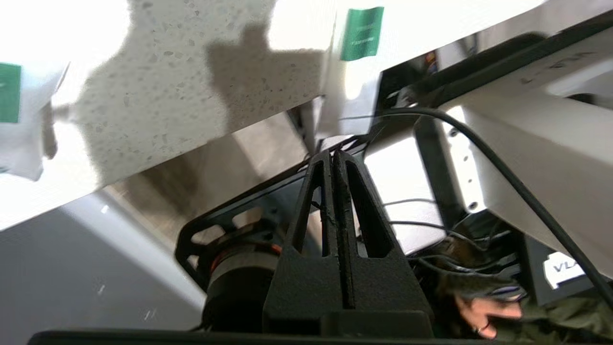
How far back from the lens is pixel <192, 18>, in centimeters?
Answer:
17.0 cm
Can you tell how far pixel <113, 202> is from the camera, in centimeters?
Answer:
61.1 cm
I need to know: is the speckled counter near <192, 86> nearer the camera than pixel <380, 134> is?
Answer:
Yes
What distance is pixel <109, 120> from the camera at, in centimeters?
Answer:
19.7 cm
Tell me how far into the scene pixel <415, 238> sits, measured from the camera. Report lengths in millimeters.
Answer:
337 mm
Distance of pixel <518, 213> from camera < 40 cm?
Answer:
Yes
